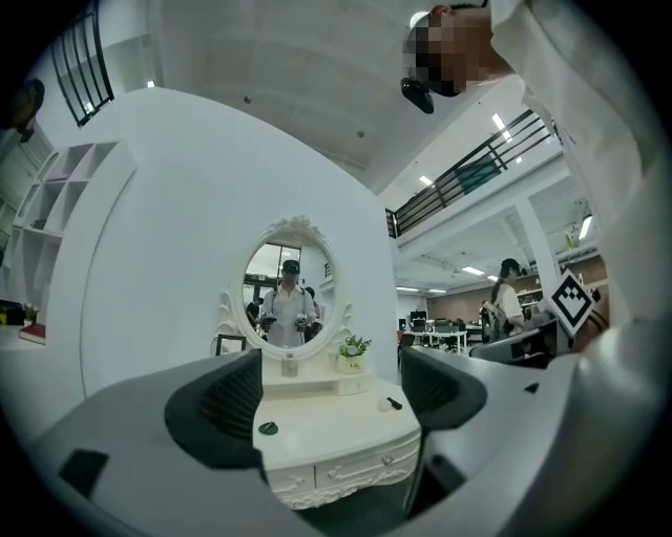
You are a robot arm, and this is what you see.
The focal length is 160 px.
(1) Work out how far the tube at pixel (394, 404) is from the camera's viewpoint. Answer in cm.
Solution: 47
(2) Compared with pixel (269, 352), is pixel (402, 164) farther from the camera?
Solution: Yes.
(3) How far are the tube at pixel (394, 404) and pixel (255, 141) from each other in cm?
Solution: 177
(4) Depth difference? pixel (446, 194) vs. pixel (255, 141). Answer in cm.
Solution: 180
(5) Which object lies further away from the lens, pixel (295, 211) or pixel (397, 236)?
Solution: pixel (397, 236)
